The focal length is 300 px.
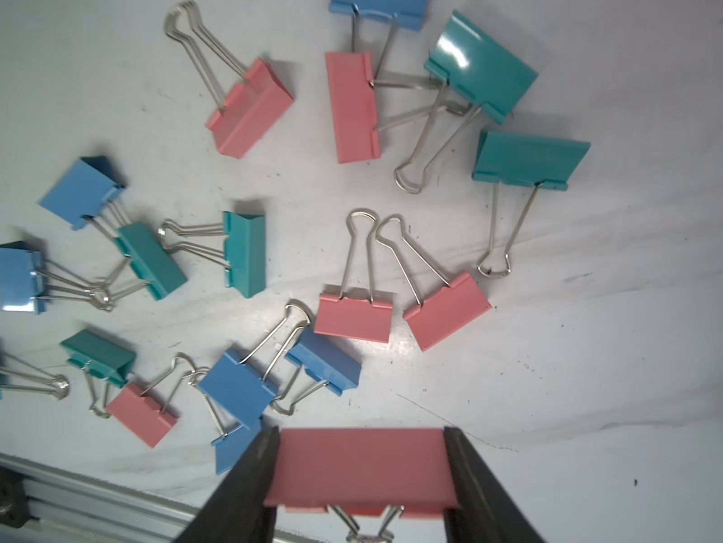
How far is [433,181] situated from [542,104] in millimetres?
66

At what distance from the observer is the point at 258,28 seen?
0.565 feet

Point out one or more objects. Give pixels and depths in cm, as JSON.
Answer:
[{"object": "pink clip", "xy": [360, 470], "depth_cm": 7.4}]

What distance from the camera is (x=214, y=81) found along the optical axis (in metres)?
0.183

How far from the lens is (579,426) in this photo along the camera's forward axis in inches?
8.31

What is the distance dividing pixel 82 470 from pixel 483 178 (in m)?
0.439

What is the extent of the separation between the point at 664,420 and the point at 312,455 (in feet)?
0.825

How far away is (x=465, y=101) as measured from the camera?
0.549 ft

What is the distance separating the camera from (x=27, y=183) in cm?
22.1

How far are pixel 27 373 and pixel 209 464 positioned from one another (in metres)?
0.183

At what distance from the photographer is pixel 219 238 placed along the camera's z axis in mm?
211

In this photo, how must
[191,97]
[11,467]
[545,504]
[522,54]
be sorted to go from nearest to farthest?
[522,54], [191,97], [545,504], [11,467]

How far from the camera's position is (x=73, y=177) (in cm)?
19.8

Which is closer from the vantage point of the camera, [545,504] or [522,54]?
[522,54]

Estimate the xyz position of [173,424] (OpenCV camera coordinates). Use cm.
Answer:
(-16.1, 12.2, 25.9)

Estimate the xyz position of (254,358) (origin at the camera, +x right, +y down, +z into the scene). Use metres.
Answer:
(-0.083, 0.062, 0.234)

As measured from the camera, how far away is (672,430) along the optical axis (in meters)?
0.202

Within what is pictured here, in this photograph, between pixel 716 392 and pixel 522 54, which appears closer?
pixel 522 54
